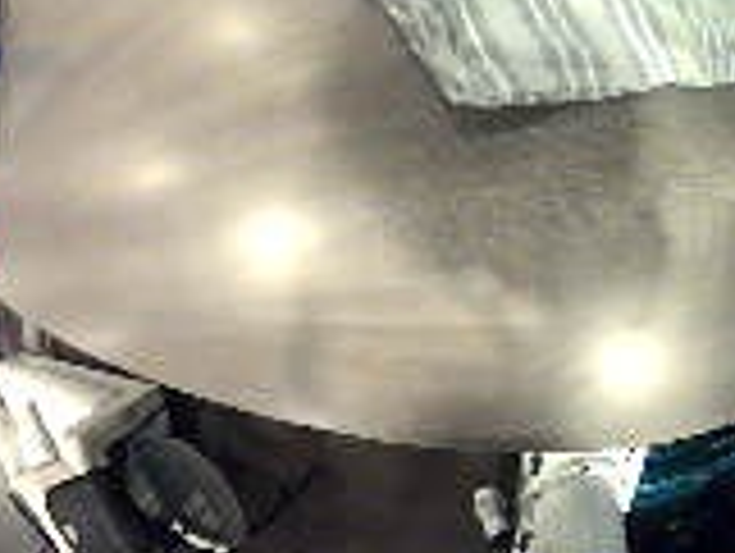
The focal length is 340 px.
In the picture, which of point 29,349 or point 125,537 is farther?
point 29,349

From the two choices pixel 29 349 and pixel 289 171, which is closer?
pixel 289 171

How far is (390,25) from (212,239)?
0.22m

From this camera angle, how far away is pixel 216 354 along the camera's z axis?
0.30m

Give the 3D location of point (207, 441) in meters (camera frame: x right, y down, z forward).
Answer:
(-0.757, 0.864, 1.512)

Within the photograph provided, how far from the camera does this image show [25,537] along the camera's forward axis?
1.91 m

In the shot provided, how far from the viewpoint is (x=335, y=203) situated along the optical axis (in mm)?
238

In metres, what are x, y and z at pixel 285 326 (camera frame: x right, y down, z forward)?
(-0.065, 0.042, 0.275)

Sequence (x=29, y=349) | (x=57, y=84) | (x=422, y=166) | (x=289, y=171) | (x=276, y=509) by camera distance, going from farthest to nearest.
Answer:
1. (x=29, y=349)
2. (x=276, y=509)
3. (x=57, y=84)
4. (x=289, y=171)
5. (x=422, y=166)

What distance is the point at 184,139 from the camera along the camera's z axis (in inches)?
10.14

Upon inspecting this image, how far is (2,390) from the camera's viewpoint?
151.1 cm

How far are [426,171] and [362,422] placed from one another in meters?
0.20

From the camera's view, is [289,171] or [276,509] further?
[276,509]

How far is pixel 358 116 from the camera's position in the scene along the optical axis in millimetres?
219

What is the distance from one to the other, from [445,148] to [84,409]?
1.61m

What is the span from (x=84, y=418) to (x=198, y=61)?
1.43m

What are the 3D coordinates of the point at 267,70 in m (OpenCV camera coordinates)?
(-0.066, -0.156, 0.225)

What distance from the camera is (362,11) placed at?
0.651 feet

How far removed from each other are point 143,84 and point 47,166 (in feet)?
0.83

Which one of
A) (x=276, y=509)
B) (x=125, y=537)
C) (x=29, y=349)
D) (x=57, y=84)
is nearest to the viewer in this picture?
(x=57, y=84)

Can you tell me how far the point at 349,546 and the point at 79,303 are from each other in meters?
1.67

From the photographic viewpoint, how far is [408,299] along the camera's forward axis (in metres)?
0.24

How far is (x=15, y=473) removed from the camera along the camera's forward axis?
125.5 centimetres
